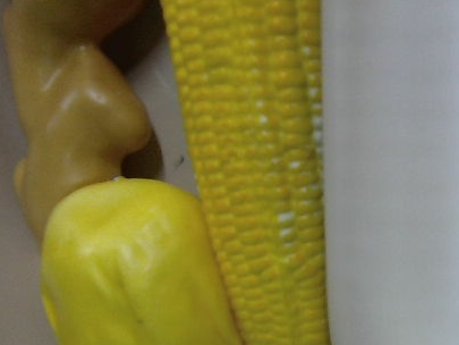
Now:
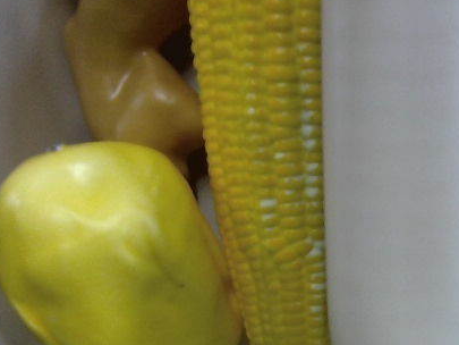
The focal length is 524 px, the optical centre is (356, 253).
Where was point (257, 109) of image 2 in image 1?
moved
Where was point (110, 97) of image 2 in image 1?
[41, 91]
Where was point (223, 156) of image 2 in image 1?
moved
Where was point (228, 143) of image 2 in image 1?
moved
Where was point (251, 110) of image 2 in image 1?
moved
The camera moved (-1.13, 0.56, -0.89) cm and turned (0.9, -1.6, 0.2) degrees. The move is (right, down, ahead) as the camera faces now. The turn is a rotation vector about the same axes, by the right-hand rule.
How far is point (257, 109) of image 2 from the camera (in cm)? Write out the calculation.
Match in image 1: it moved, so can't triangulate
Depth by eye: about 13.6 cm
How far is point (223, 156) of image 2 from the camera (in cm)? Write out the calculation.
Match in image 1: it moved, so can't triangulate
Depth by eye: about 14.6 cm
